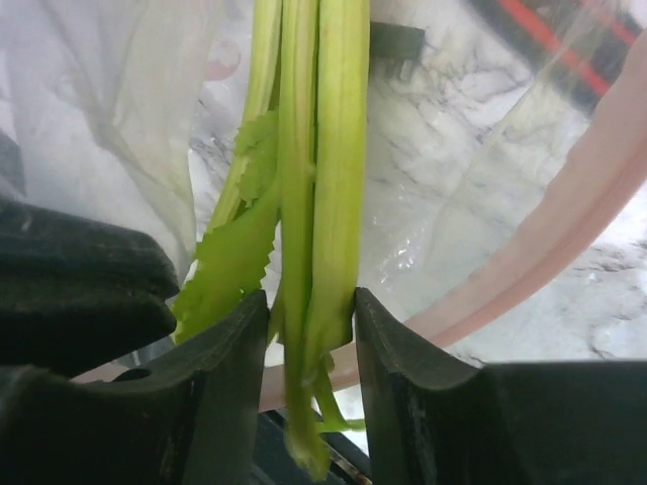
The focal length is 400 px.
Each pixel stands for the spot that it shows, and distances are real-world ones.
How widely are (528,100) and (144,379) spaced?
0.20 m

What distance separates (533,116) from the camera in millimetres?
187

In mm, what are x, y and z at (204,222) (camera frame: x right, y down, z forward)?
(-78, -14, 254)

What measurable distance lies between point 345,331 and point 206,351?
64 mm

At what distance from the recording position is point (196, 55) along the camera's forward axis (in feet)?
0.75

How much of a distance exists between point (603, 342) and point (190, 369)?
21.1cm

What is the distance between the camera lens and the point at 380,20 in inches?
7.72

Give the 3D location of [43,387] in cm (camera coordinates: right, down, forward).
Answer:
(-2.6, 1.3, 3.6)

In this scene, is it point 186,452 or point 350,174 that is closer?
point 186,452

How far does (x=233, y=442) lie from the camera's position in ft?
0.30

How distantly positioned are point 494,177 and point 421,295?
0.07 m

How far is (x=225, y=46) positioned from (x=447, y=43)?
12.0 centimetres

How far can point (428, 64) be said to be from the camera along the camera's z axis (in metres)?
0.20

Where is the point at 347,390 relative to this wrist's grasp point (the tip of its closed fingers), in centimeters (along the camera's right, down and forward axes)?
(1.9, 7.3, 10.3)

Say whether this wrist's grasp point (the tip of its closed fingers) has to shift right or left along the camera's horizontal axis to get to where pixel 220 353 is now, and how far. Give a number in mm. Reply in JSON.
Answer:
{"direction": "left", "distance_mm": 17}

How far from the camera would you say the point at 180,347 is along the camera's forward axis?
3.60 inches

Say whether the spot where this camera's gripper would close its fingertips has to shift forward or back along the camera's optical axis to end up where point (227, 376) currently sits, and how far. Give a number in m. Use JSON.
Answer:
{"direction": "back", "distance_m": 0.062}

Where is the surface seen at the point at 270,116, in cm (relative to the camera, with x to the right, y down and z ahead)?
(-2.1, -4.9, 15.2)

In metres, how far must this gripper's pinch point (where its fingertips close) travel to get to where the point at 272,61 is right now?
0.09

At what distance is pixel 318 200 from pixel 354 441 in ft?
0.63

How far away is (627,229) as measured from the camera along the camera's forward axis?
18.7 cm

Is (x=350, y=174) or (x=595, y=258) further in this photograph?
(x=595, y=258)

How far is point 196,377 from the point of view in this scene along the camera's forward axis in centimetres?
7.1

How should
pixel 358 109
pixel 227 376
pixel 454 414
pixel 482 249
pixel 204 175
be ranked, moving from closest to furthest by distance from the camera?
pixel 454 414, pixel 227 376, pixel 358 109, pixel 482 249, pixel 204 175

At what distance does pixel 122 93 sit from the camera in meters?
0.24

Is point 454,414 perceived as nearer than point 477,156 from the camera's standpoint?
Yes

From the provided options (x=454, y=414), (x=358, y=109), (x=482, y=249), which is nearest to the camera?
(x=454, y=414)
